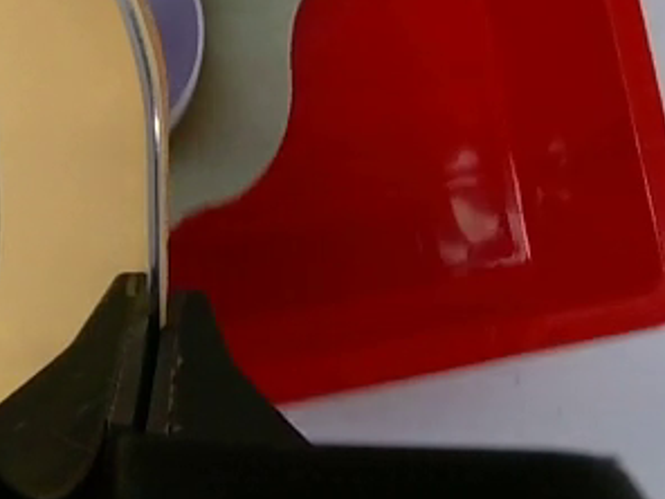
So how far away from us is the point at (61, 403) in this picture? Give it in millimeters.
89
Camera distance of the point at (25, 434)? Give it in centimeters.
8.0
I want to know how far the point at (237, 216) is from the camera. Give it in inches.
13.6
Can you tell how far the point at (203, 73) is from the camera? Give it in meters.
0.299
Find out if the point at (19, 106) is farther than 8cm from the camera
yes
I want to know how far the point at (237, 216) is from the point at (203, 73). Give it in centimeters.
6.8
